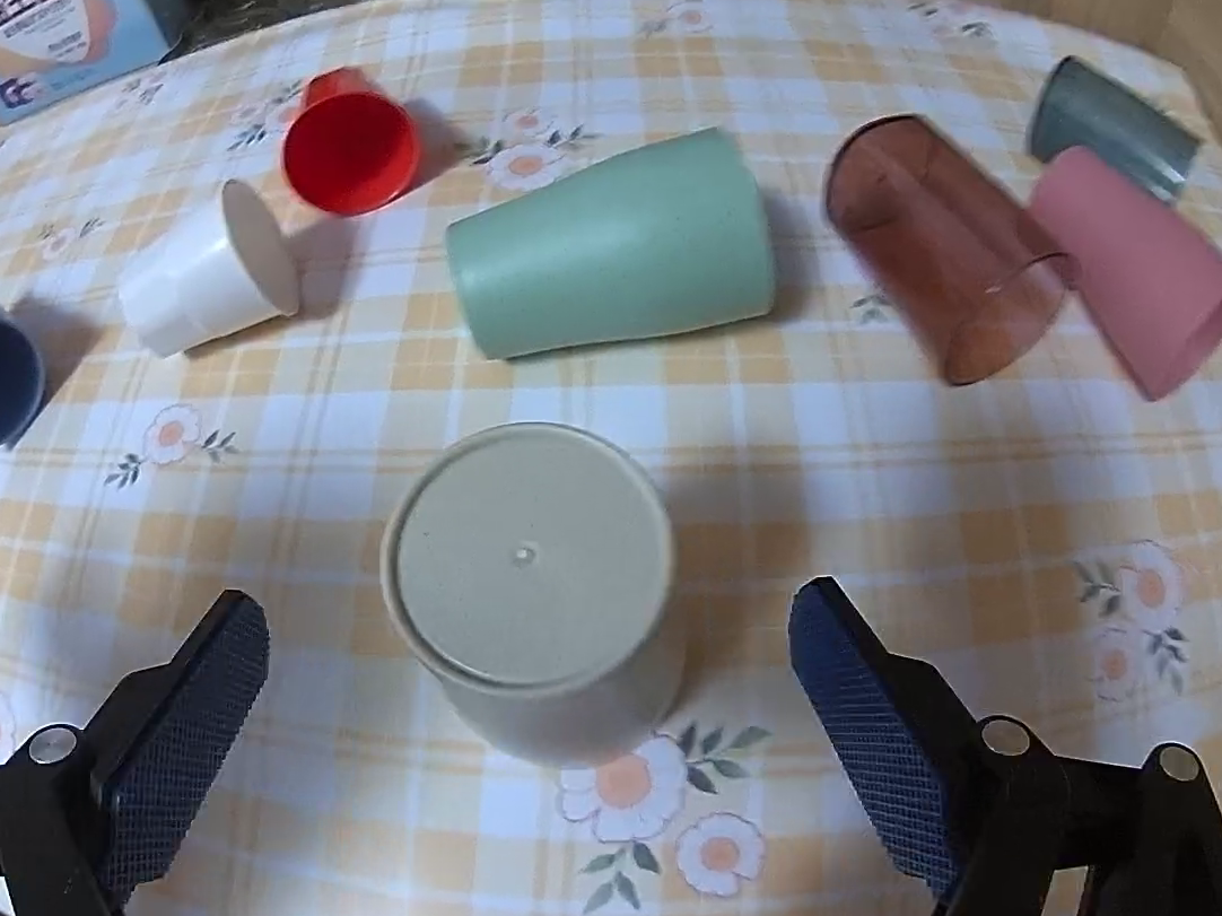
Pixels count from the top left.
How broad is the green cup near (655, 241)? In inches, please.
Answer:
2.4 inches wide.
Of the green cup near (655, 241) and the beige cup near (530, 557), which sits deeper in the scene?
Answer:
The green cup is further.
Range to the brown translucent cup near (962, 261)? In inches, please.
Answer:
7.7 inches.
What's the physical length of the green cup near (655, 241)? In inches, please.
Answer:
Somewhere around 4.1 inches.
